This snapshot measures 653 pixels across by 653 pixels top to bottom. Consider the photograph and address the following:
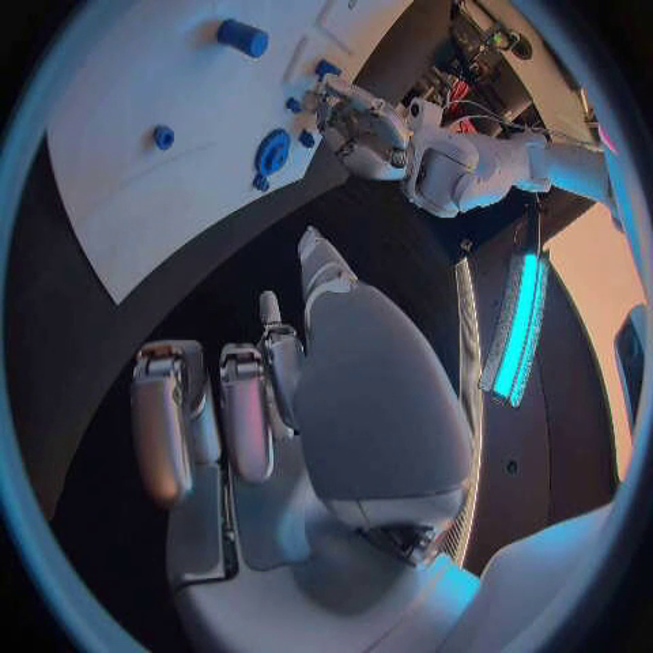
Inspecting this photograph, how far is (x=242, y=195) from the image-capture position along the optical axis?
240 millimetres

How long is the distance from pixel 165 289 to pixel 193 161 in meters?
0.17

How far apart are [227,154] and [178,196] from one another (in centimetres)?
6.6

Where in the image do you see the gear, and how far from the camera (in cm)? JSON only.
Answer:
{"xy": [272, 151], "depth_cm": 20.0}

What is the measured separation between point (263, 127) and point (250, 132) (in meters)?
0.02

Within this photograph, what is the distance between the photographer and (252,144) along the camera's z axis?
0.17 m

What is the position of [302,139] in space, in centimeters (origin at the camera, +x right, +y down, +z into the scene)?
(-3.2, -24.8, 24.4)

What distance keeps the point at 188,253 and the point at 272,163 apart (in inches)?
6.40

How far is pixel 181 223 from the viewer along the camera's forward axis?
16.6 centimetres

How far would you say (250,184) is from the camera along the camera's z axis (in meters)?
0.24

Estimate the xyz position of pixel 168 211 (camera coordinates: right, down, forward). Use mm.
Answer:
(-158, -94, 134)

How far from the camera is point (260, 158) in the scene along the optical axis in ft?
0.65

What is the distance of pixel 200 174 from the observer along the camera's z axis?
143mm

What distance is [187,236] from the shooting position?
189 millimetres

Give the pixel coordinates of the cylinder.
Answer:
(242, 36)

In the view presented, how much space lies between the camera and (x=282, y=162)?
0.23m
